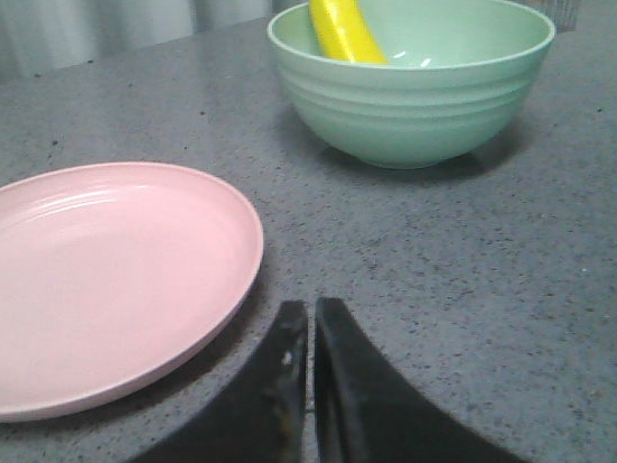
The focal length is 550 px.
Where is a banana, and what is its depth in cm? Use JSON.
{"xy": [344, 35], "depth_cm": 41.8}
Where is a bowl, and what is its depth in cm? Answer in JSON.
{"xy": [466, 54], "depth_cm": 45.5}
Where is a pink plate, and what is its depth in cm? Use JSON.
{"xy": [95, 275], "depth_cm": 31.3}
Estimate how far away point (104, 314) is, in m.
0.287
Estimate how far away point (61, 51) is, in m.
0.642
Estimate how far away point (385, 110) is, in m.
0.329
